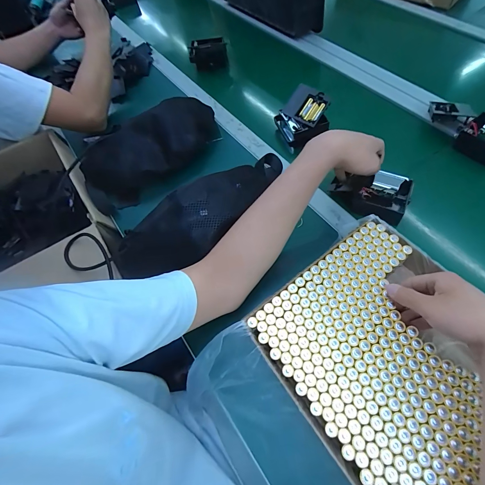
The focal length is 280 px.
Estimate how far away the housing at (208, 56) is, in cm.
78.3
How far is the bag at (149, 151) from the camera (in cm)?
56.3
